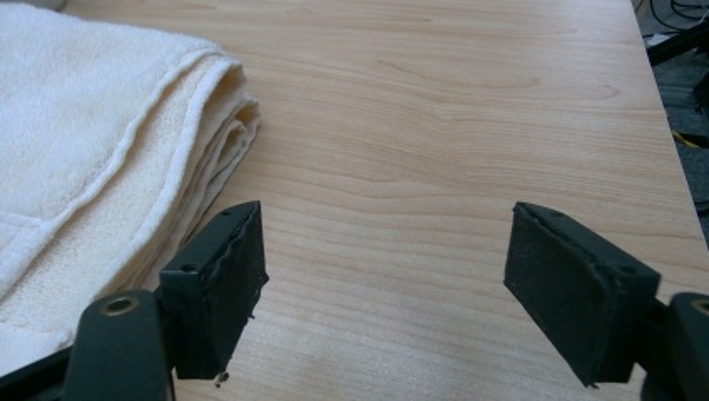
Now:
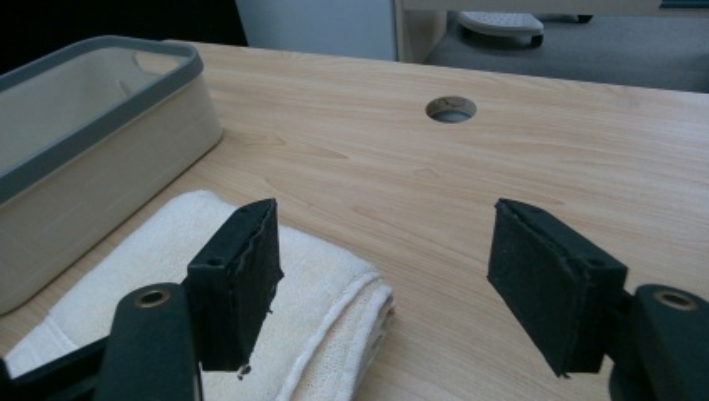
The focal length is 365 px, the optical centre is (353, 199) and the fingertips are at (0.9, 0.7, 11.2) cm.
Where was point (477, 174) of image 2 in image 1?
[350, 7]
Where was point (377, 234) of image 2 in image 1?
[249, 65]
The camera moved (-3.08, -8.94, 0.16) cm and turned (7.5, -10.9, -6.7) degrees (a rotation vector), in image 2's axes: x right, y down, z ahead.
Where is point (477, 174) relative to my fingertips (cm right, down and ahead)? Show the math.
Match in image 1: (350, 7)
Lens distortion: small
With the camera's turn undone = (350, 7) rotated by (-7.5, 10.9, 6.7) degrees = (437, 66)
Disparity in y = 66 - 174 = -108 px
Pixels from centre = 66 - 199 = -133 px
Depth = (focal length * move down - pixels from centre * move ahead) / disparity = (365 * (-8.94) - (-133) * 0.16) / (-108) = (-3263.1 - (-21.28)) / (-108) = -3241.82 / (-108) = 30.0 cm
Right of the camera = (x - centre x) * depth / focal length = (477 - 353) * 30.0 / 365 = 10.2 cm
Down from the camera = (y - centre y) * depth / focal length = (174 - 199) * 30.0 / 365 = -2.1 cm
From the fingertips = (right, down, depth) - fingertips = (10.2, -2.1, 30.0) - (0.9, 0.7, 11.2) = (9.3, -2.8, 18.8) cm
Would closing now pinch that exact spot? no
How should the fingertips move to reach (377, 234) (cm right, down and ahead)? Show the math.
Match in image 1: (249, 65)
Lens distortion: small
With the camera's turn undone = (249, 65) rotated by (-7.5, 10.9, 6.7) degrees = (336, 114)
Disparity in y = 114 - 234 = -120 px
Pixels from centre = 114 - 199 = -85 px
Depth = (focal length * move down - pixels from centre * move ahead) / disparity = (365 * (-8.94) - (-85) * 0.16) / (-120) = (-3263.1 - (-13.6)) / (-120) = -3249.5 / (-120) = 27.1 cm
Right of the camera = (x - centre x) * depth / focal length = (377 - 353) * 27.1 / 365 = 1.8 cm
Down from the camera = (y - centre y) * depth / focal length = (234 - 199) * 27.1 / 365 = 2.6 cm
From the fingertips = (right, down, depth) - fingertips = (1.8, 2.6, 27.1) - (0.9, 0.7, 11.2) = (0.9, 1.9, 15.9) cm
Would closing now pinch that exact spot? no
